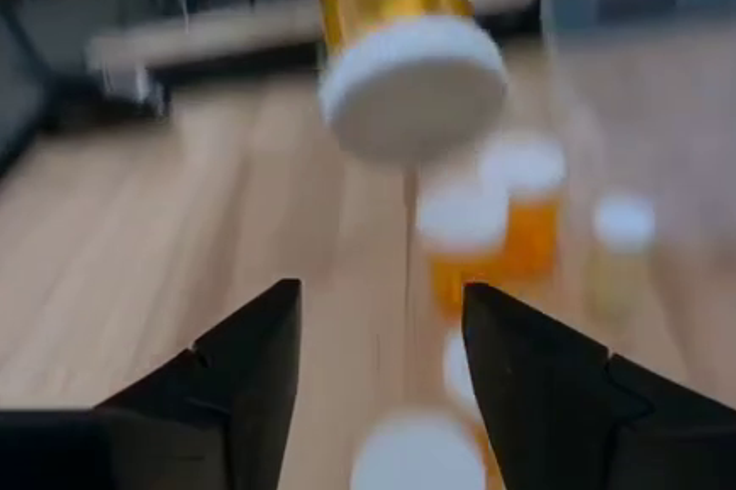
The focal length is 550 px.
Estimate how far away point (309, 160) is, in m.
0.45
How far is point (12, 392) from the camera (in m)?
0.33
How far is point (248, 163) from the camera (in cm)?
46.3
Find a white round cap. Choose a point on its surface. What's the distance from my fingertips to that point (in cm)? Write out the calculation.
Where the fingertips would meet: at (393, 313), depth ≈ 11.0 cm
White round cap: at (623, 221), depth ≈ 25.5 cm
Forward = object depth − fingertip depth = 25.5 − 11.0 = 14.5 cm
Right of the fingertips ≈ 12.1 cm
Down from the fingertips ≈ -1.7 cm
Straight-line distance = √(forward² + right² + down²) = √(14.5² + 12.1² + (-1.7)²) = 19.0 cm
